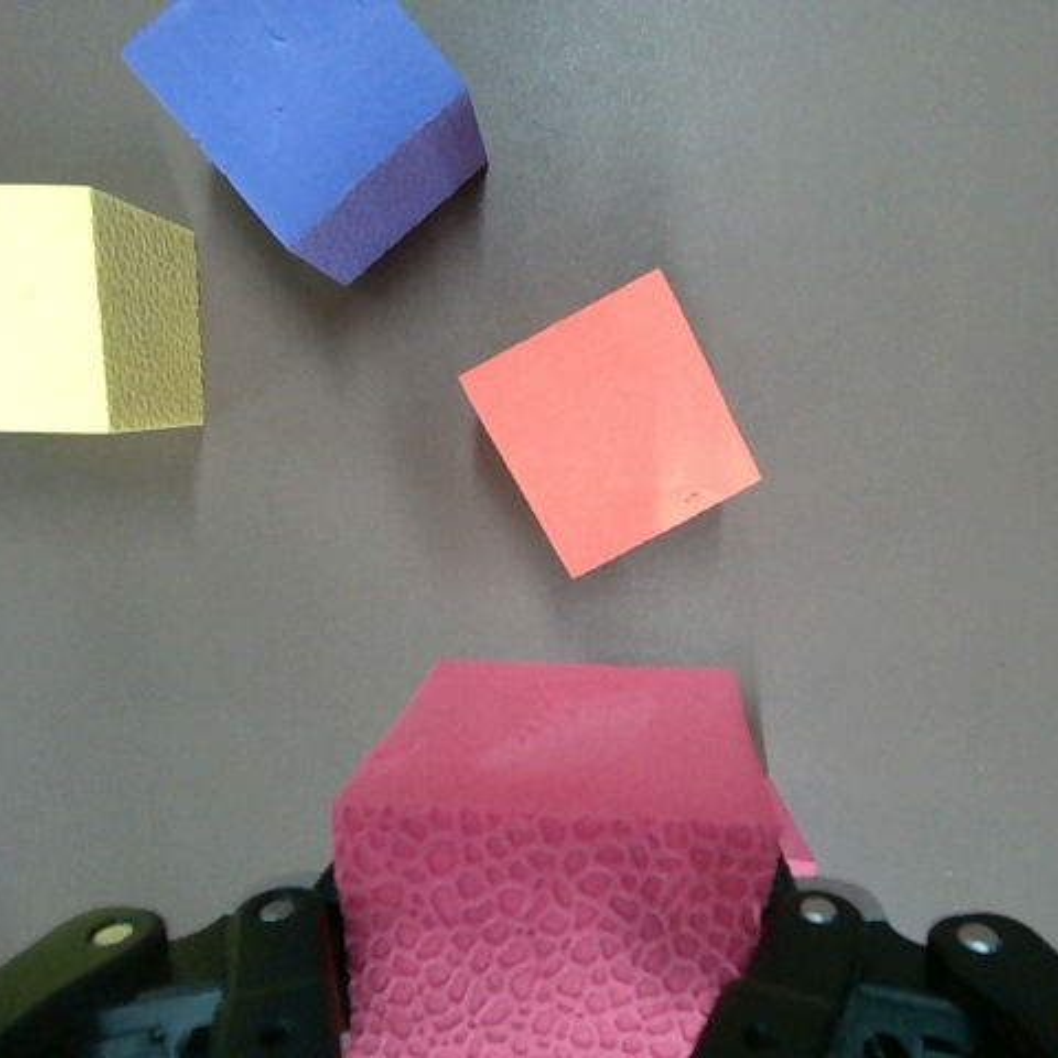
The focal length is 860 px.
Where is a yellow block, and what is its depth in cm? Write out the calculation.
Position in the image: (56, 320)
Opposite edges: (57, 188), (57, 430)
Apparent size = 430 - 188 = 242 px
True size: about 5.9 cm
Depth = focal length * true size / apparent size = 860 * 5.9 / 242 = 21.0 cm
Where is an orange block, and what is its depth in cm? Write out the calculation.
Position in the image: (605, 413)
Opposite edges: (558, 322), (670, 527)
Apparent size = sqrt((670 - 558)^2 + (527 - 322)^2) = 234 px
True size: about 6.2 cm
Depth = focal length * true size / apparent size = 860 * 6.2 / 234 = 22.8 cm
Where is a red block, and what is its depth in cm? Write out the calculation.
Position in the image: (556, 838)
Opposite edges: (336, 859), (776, 859)
Apparent size = 776 - 336 = 440 px
True size: about 5.9 cm
Depth = focal length * true size / apparent size = 860 * 5.9 / 440 = 11.5 cm
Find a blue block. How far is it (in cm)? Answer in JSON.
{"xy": [325, 104], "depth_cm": 20.9}
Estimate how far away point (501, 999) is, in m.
0.116
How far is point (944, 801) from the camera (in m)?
0.316
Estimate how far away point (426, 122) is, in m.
0.211
